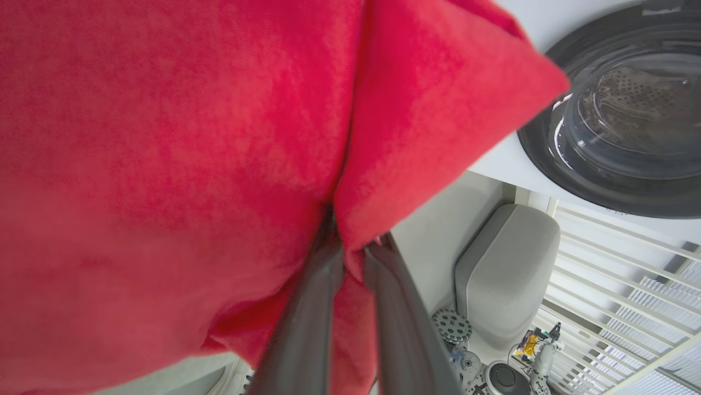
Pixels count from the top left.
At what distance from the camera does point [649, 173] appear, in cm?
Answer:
43.3 centimeters.
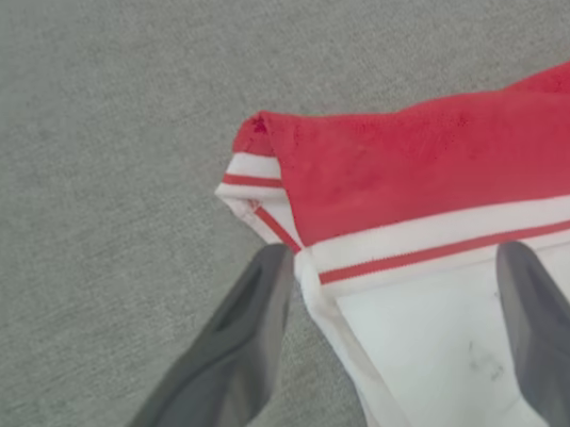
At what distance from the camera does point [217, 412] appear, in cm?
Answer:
7.5 centimeters.
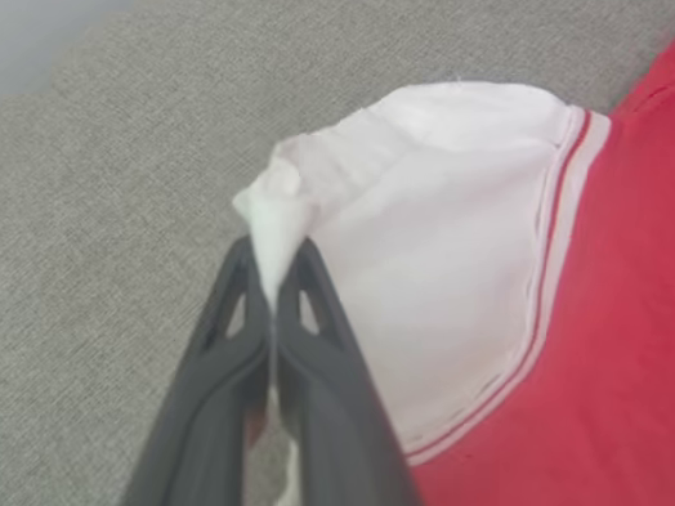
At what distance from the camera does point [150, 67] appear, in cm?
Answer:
30.1 centimeters.
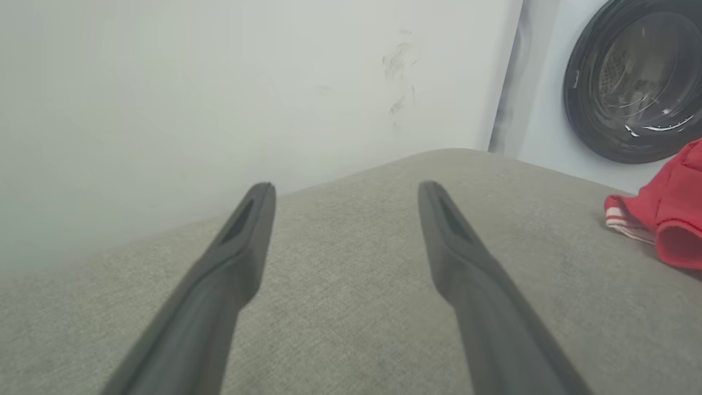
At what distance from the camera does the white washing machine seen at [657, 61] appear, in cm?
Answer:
86.3 centimeters.
